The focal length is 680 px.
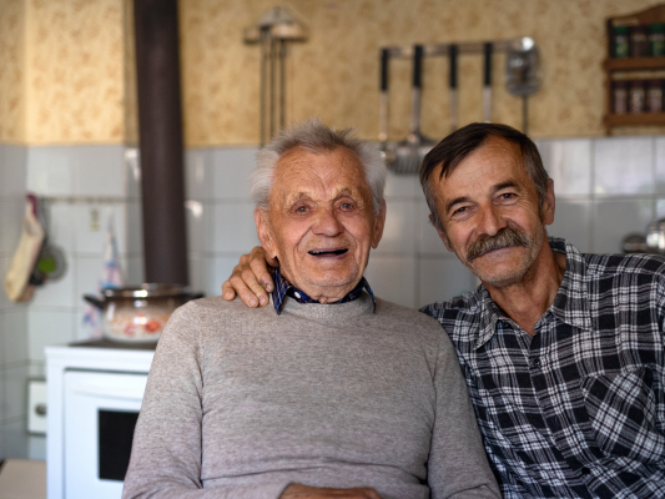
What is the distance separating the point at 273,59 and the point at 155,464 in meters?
1.95

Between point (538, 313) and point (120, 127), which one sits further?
point (120, 127)

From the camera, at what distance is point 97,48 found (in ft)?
8.55

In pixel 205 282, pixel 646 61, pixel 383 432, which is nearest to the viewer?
pixel 383 432

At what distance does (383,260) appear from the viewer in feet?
8.66

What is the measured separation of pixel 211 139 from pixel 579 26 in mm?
1489

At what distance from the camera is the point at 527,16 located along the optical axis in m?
2.52

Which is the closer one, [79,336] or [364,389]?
[364,389]

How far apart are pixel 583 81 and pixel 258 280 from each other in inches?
65.5

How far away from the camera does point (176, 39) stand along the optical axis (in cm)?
260

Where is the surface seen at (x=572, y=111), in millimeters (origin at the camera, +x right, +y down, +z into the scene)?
(883, -508, 2500)

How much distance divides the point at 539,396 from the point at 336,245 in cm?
48

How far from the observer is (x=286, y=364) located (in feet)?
4.18

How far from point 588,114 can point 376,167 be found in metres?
1.40

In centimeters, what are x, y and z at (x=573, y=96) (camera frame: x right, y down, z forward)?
(89, -56, 250)

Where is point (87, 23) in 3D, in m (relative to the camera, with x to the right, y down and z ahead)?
(-0.93, -0.86, 2.61)

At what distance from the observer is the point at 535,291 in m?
1.37

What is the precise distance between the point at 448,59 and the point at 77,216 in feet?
5.06

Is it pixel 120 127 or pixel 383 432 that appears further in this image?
pixel 120 127

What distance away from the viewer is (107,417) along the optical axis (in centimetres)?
176

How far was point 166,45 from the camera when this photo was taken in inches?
101

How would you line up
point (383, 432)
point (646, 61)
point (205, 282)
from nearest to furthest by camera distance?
point (383, 432), point (646, 61), point (205, 282)

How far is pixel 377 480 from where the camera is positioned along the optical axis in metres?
1.22
